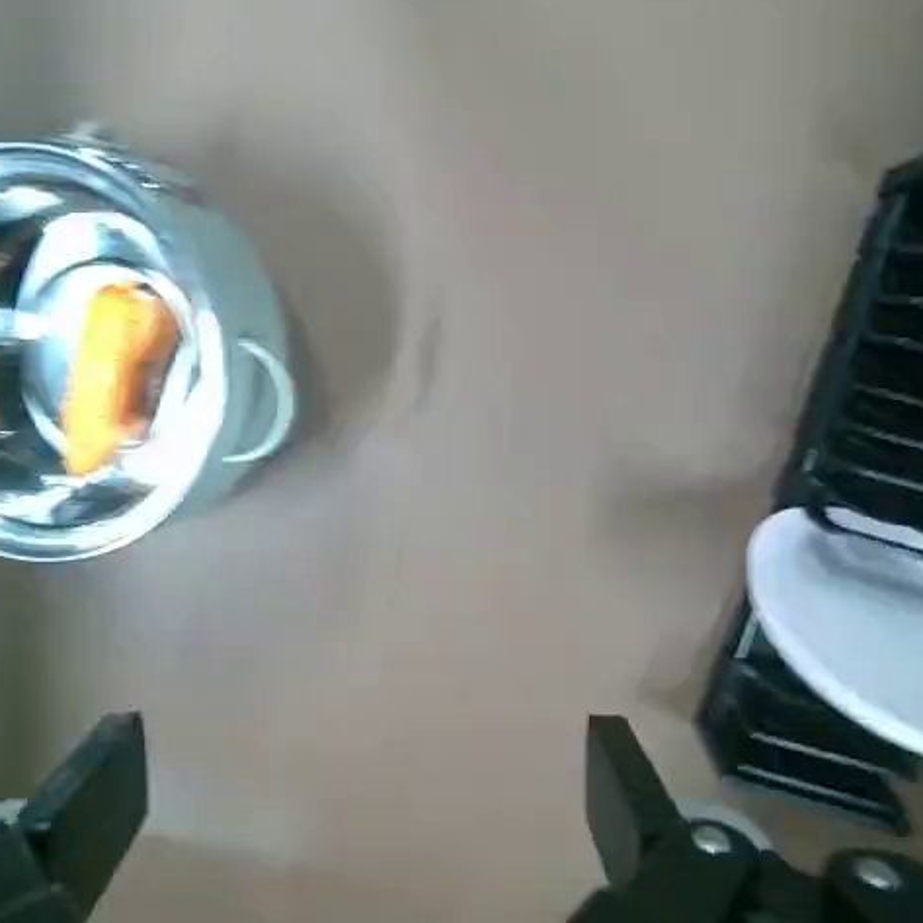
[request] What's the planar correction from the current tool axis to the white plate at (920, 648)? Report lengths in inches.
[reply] right: 12.0 inches, down: 3.5 inches
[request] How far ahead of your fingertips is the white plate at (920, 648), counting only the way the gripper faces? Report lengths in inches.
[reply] ~10.9 inches
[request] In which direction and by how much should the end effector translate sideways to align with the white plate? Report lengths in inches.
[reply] right: 12.0 inches
